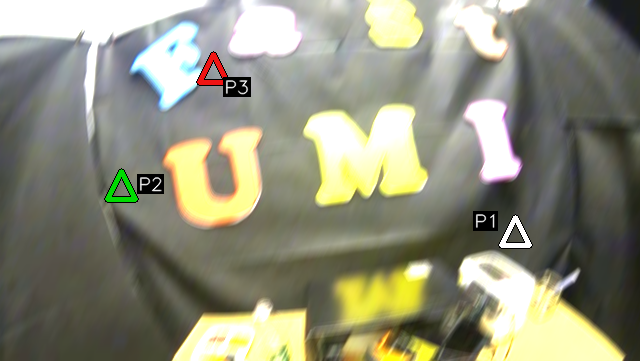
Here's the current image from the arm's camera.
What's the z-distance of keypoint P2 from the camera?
73.9 cm.

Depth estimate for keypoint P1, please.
78.2 cm.

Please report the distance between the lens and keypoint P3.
78.9 cm.

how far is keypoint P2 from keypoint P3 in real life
52.4 cm.

